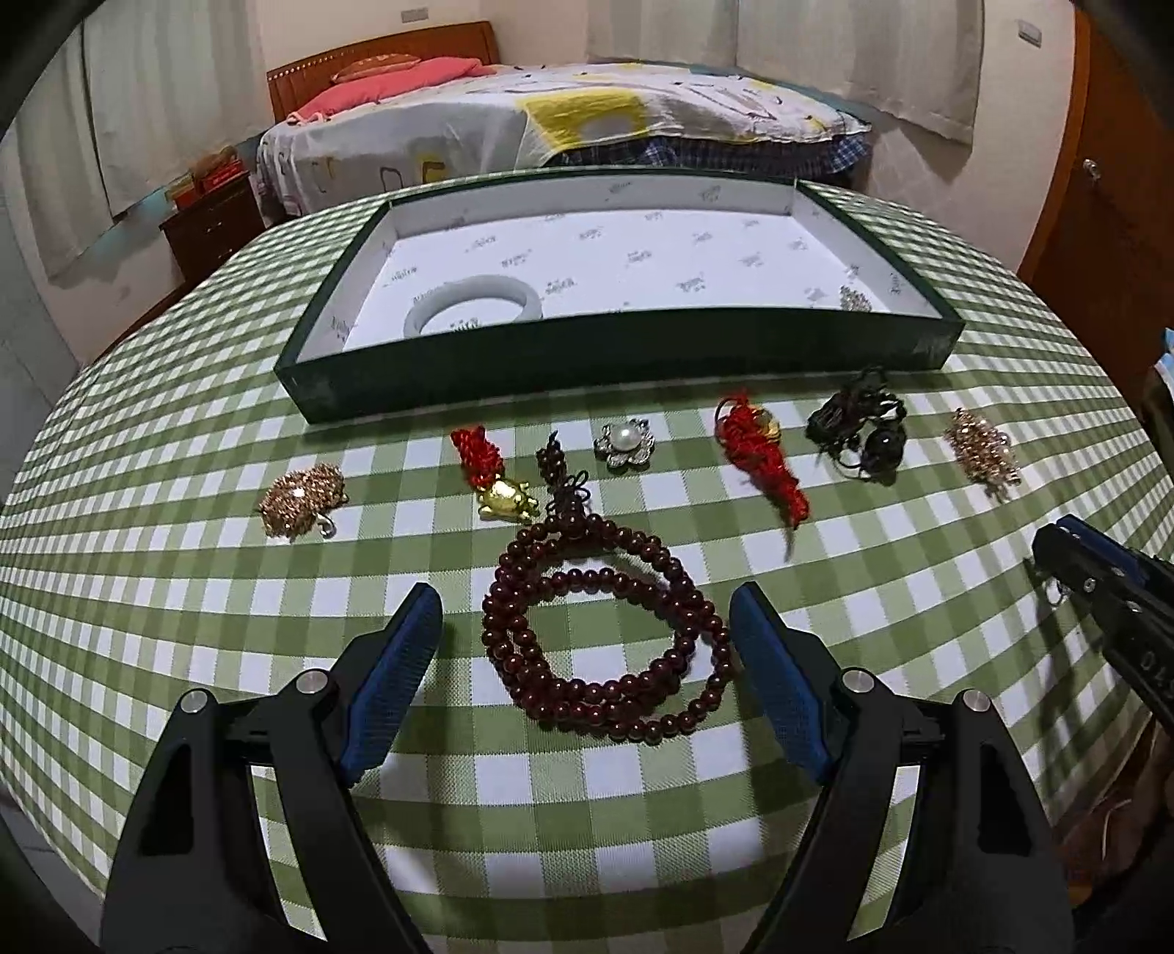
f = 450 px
Input: If the photo were rotated 360 degrees, which side would the gold brooch at pixel column 299, row 501 end up on, right or left?
Output: left
Input: If you counted objects on each side of the photo's vertical midline, which side's count, left or right, would include the gold brooch at pixel column 299, row 501?
Output: left
